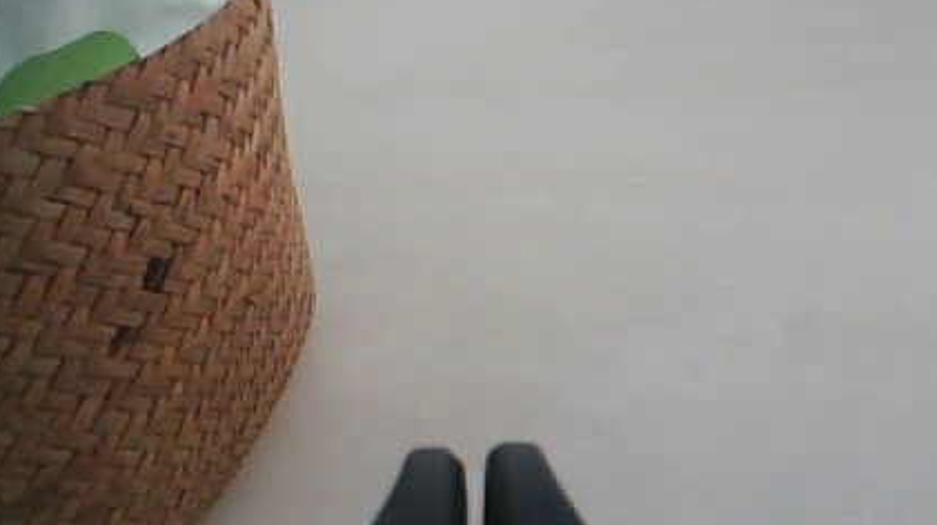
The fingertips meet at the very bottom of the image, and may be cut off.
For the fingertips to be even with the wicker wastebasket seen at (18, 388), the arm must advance 4.6 in.
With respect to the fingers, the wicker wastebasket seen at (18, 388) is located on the left.
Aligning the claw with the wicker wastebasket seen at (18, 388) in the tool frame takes 4.0 in left and 1.8 in down.
